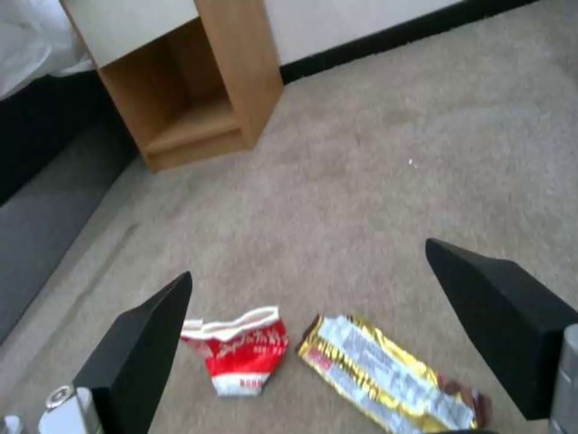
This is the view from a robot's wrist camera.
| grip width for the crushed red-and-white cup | 3.3 in |
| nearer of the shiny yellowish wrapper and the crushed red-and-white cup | The shiny yellowish wrapper |
